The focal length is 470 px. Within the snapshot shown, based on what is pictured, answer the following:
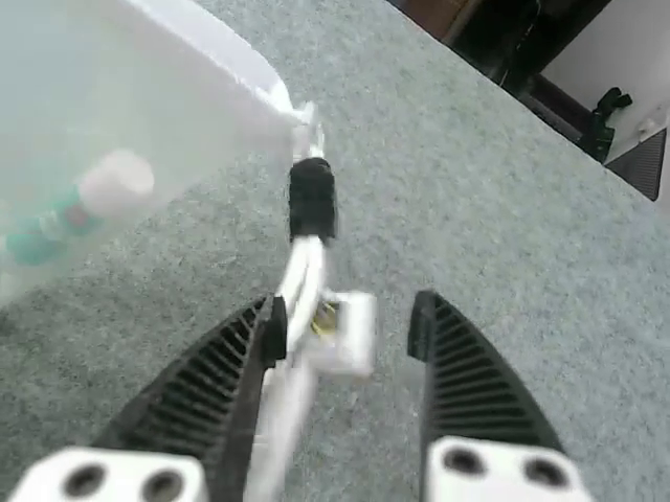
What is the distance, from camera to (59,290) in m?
0.26

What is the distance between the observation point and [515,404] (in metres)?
0.09

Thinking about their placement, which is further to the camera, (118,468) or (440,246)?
(440,246)

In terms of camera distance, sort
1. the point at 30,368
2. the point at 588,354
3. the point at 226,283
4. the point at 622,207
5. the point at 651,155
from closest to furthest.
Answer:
the point at 30,368 → the point at 226,283 → the point at 588,354 → the point at 622,207 → the point at 651,155

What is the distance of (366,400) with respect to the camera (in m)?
0.28

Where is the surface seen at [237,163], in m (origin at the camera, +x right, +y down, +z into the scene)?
(-0.064, -0.057, 0.327)

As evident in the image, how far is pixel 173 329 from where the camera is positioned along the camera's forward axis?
26.7 cm

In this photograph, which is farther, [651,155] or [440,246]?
[651,155]

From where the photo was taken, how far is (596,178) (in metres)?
0.44

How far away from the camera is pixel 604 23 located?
4.871 feet

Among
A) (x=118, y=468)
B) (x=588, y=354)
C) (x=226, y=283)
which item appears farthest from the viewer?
(x=588, y=354)

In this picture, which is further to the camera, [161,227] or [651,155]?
[651,155]

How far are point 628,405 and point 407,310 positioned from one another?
175 mm

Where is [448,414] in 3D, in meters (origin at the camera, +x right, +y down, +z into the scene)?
(0.022, 0.032, 0.090)

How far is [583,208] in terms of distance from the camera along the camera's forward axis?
0.41 meters

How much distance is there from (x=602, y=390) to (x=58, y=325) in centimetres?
35.0

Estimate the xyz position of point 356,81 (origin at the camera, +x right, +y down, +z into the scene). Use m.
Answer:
(0.022, -0.138, 0.398)

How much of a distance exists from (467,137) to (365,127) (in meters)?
0.09

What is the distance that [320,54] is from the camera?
0.40 m

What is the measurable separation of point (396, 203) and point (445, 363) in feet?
0.84

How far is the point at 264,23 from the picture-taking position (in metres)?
0.40

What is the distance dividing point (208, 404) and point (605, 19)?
1798mm

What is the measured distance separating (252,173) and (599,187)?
31.3cm
